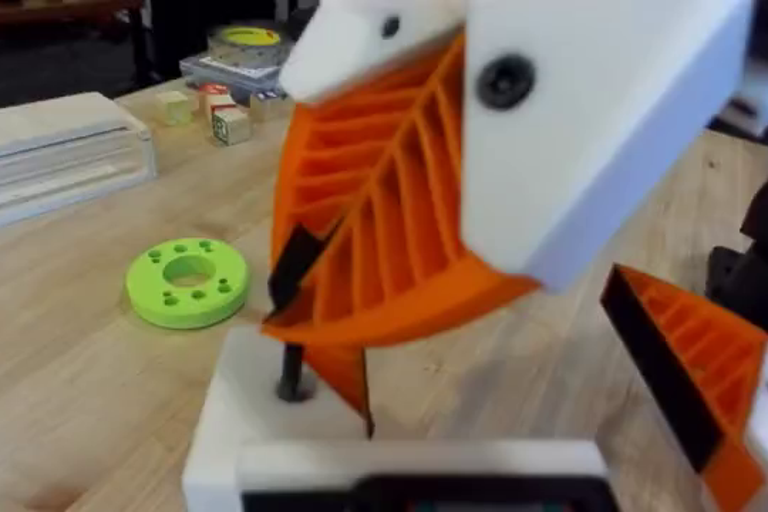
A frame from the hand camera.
**Is the green disc's width bigger than 16 centimetres?**
No.

**Of the two, the small black screw @ (507, 76) and the green disc, which one is farther back?**
The green disc.

